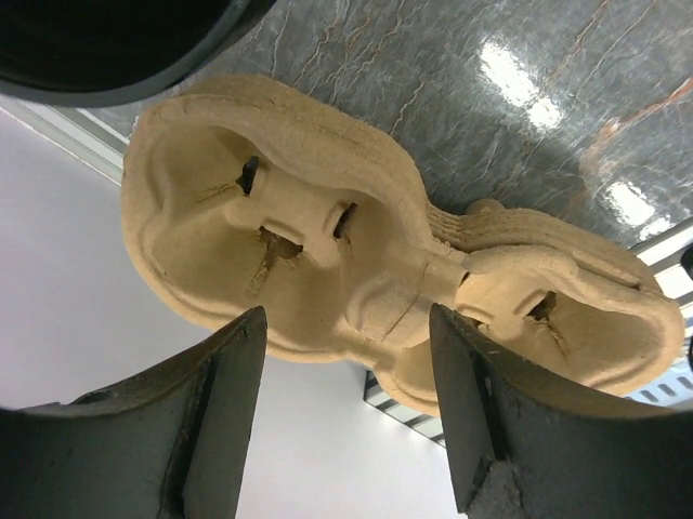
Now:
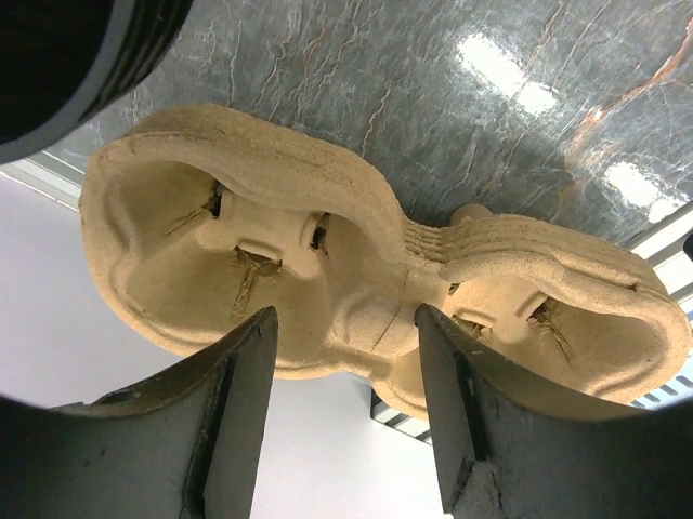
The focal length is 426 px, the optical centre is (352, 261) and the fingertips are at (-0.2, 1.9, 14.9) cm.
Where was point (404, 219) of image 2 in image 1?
[428, 204]
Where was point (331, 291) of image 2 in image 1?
[349, 278]
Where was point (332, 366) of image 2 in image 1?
[339, 353]
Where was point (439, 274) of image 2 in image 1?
[462, 263]
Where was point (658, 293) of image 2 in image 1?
[660, 293]
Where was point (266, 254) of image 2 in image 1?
[289, 237]
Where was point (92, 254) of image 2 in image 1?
[127, 209]
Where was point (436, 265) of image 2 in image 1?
[460, 254]
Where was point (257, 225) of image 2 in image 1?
[284, 207]
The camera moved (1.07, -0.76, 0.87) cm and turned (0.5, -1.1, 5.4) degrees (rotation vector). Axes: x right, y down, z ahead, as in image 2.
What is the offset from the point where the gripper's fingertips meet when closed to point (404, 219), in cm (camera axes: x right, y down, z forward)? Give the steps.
In image 1: (428, 204)
Lens distortion: small
Without the rotation = (428, 204) rotated by (-0.5, 1.1, -5.4) degrees = (431, 200)
Disparity in x = 431 - 404 = 27 px
Pixels from centre = 431 - 352 = 79 px
Depth = (focal length · move right - pixels from centre · move ahead) / disparity = (426 · 1.07 - 79 · 0.87) / 27 = (455.82 - 68.73) / 27 = 387.09 / 27 = 14.3 cm
Right of the camera = (x - centre x) · depth / focal length = (404 - 352) · 14.3 / 426 = 1.7 cm
Down from the camera = (y - centre y) · depth / focal length = (219 - 261) · 14.3 / 426 = -1.4 cm
Offset = (right, down, depth) - fingertips = (1.7, -1.4, 14.3) - (-0.2, 1.9, 14.9) = (1.9, -3.3, -0.6) cm
Would closing now pinch that exact spot? no
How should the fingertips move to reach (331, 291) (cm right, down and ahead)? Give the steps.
In image 1: (349, 278)
Lens distortion: small
Without the rotation = (349, 278) rotated by (-0.5, 1.1, -5.4) degrees = (359, 282)
Disparity in x = 359 - 331 = 28 px
Pixels from centre = 359 - 352 = 7 px
Depth = (focal length · move right - pixels from centre · move ahead) / disparity = (426 · 1.07 - 7 · 0.87) / 28 = (455.82 - 6.09) / 28 = 449.73 / 28 = 16.1 cm
Right of the camera = (x - centre x) · depth / focal length = (331 - 352) · 16.1 / 426 = -0.8 cm
Down from the camera = (y - centre y) · depth / focal length = (291 - 261) · 16.1 / 426 = 1.1 cm
Offset = (right, down, depth) - fingertips = (-0.8, 1.1, 16.1) - (-0.2, 1.9, 14.9) = (-0.6, -0.8, 1.2) cm
Would closing now pinch that exact spot? maybe
